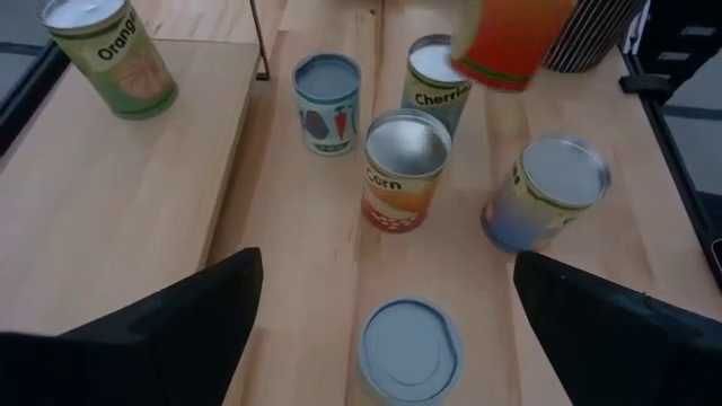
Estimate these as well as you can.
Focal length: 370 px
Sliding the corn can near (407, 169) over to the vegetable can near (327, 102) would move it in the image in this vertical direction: up.
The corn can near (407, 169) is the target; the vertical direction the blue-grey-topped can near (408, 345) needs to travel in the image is up.
